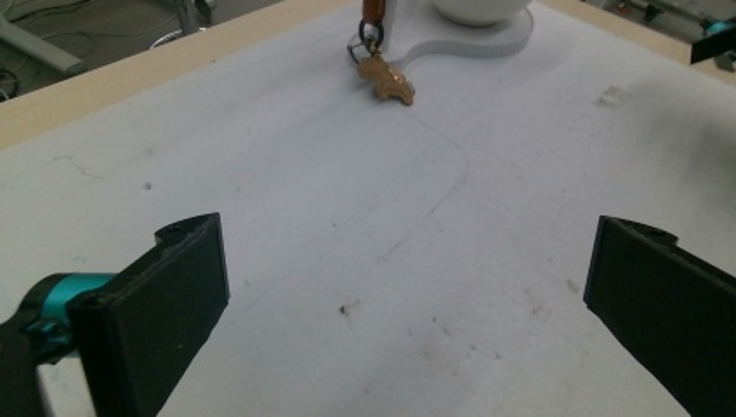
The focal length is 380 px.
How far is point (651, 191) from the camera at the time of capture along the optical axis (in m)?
0.298

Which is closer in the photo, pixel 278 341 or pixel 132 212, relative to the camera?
pixel 278 341

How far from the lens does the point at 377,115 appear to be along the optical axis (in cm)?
31.7

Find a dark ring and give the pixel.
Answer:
(370,33)

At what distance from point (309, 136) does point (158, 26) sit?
1.590 metres

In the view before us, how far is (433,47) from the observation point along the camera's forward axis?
1.249 ft

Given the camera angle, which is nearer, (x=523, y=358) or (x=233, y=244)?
(x=523, y=358)

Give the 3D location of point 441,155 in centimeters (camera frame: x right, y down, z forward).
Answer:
(5.8, -4.2, 29.6)

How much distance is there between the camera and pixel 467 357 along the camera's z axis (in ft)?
0.667

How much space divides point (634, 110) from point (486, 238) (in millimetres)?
245

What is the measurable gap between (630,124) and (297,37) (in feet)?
1.091

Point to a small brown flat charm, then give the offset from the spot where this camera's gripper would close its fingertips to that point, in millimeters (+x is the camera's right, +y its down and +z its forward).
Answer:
[387,80], offset (7, -118, 211)

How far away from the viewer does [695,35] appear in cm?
196.4

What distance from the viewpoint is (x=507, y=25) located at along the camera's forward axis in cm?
41.7

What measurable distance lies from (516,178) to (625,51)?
29.0 cm

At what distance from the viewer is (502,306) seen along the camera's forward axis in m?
0.223

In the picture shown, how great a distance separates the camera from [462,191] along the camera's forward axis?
27.5 centimetres

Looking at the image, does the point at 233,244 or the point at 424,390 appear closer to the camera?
the point at 424,390

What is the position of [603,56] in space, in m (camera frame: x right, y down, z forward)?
(0.268, -0.173, 0.426)
